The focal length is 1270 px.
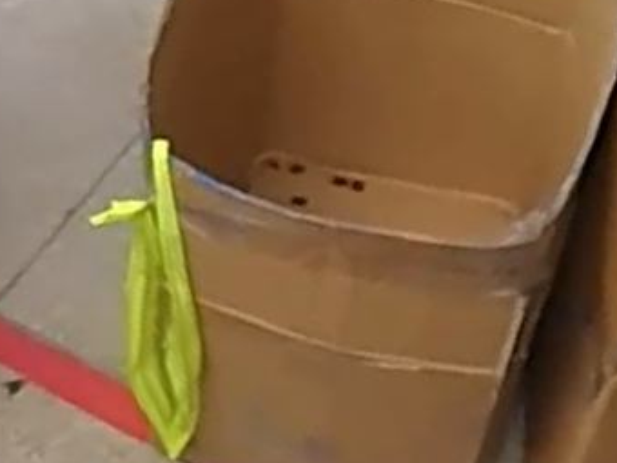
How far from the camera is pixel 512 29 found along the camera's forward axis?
146.1 centimetres

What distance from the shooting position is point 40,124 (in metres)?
1.846

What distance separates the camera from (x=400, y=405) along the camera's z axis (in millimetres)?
1194

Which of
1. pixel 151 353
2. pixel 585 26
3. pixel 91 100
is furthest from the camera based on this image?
pixel 91 100

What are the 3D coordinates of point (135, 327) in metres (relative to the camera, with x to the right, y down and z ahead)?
(-0.167, 0.093, 1.212)

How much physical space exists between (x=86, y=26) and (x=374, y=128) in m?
0.576

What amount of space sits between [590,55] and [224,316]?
56.0 centimetres

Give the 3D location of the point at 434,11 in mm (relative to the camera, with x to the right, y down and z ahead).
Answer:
(144, -252, 1468)

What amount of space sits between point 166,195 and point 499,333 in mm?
307

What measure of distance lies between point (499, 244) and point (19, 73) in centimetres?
109.3

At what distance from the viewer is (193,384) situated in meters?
1.231

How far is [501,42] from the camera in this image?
4.850ft

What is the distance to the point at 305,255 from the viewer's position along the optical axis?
1066 millimetres

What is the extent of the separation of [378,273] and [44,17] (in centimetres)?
110.1

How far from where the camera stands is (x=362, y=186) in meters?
1.666

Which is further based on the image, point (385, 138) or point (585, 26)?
point (385, 138)

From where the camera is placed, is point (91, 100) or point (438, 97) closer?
point (438, 97)

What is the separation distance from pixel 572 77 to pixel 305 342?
0.524 meters

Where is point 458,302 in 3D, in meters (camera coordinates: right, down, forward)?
(0.125, 0.059, 1.077)

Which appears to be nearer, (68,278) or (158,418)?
(158,418)

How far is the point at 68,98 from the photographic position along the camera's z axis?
1.873 metres

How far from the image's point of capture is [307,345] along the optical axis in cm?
116.1

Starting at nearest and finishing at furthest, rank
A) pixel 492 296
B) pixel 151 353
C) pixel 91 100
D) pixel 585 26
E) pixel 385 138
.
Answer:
pixel 492 296 < pixel 151 353 < pixel 585 26 < pixel 385 138 < pixel 91 100
